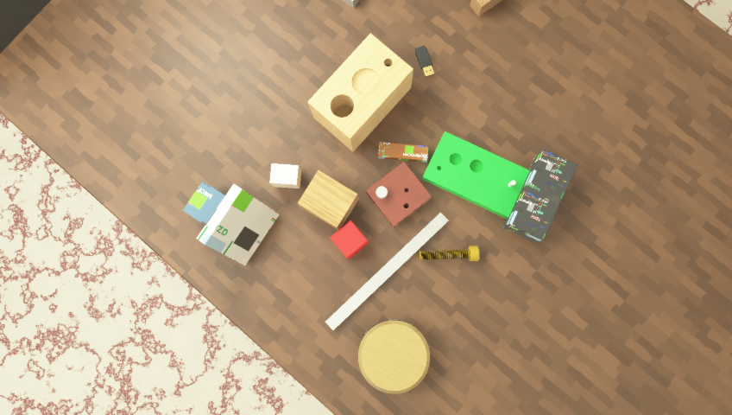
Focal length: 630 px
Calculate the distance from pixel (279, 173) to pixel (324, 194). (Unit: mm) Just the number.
64

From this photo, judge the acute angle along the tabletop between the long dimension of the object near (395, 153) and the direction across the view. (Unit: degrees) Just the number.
6

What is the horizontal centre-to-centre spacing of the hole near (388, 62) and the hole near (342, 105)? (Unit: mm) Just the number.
76

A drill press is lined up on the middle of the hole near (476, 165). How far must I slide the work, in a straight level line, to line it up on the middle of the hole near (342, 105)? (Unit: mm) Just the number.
176

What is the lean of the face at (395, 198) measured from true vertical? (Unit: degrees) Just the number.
90

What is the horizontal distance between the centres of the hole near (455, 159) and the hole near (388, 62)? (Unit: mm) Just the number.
135

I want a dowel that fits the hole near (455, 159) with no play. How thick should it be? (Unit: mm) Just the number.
16

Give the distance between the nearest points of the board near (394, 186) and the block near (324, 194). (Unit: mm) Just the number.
12

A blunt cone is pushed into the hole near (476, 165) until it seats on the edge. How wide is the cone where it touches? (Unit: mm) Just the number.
17

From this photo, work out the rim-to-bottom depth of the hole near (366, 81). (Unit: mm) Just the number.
5

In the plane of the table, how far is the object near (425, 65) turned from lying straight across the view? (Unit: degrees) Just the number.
72

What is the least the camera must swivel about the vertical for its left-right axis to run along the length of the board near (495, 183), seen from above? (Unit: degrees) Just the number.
26

